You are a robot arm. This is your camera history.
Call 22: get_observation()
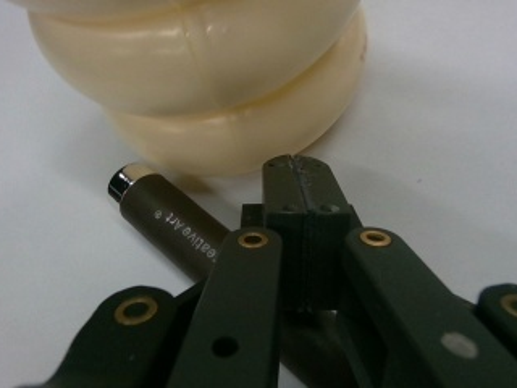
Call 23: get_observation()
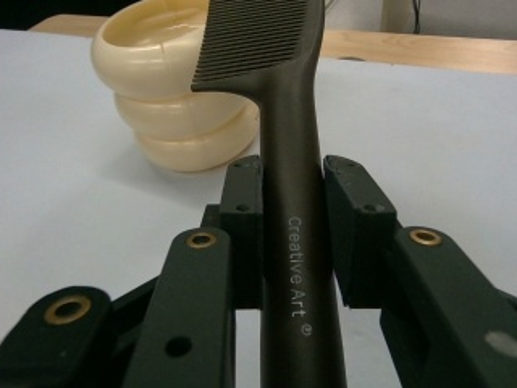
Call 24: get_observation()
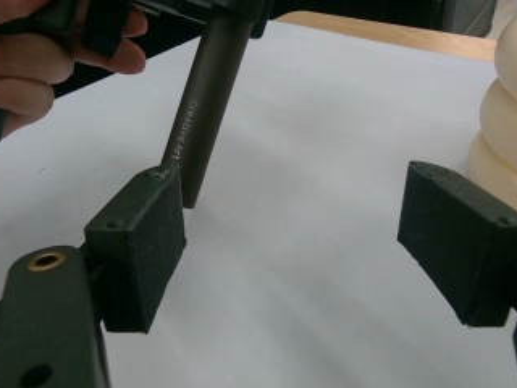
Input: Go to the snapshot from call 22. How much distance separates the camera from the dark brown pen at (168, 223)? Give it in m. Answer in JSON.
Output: {"value_m": 0.107}
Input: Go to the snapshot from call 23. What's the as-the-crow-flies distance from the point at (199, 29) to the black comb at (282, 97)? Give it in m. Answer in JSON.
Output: {"value_m": 0.133}
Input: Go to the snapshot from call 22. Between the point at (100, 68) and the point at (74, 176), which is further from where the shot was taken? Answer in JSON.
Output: {"value": "point at (74, 176)"}
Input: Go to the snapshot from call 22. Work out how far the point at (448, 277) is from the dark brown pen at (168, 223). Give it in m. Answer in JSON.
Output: {"value_m": 0.083}
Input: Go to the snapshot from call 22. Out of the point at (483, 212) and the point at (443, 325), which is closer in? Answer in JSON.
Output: {"value": "point at (443, 325)"}
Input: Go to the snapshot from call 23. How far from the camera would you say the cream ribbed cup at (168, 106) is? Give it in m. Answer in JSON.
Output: {"value_m": 0.226}
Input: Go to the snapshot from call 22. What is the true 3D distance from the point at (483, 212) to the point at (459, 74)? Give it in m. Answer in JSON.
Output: {"value_m": 0.058}
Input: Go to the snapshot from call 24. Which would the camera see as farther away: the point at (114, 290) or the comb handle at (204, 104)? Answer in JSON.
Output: {"value": "comb handle at (204, 104)"}
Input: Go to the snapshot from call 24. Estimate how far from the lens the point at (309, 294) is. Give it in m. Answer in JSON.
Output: {"value_m": 0.183}
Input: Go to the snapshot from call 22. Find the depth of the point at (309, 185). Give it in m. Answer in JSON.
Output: {"value_m": 0.088}
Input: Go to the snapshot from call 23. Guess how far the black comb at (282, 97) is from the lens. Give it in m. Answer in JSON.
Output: {"value_m": 0.100}
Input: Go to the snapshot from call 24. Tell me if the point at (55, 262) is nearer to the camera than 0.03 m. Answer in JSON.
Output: {"value": false}
